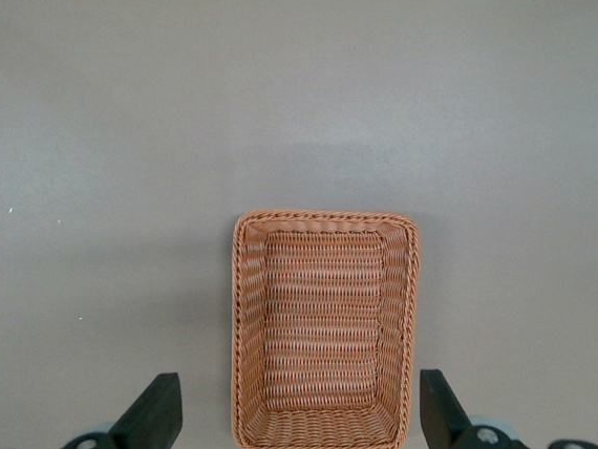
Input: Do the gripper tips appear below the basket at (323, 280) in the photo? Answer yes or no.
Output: Yes
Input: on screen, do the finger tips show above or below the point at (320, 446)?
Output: Above
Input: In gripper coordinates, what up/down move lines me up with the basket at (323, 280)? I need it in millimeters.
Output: Down 63 mm
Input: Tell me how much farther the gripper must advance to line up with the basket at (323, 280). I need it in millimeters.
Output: 423 mm
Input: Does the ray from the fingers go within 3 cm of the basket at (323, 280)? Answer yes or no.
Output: No
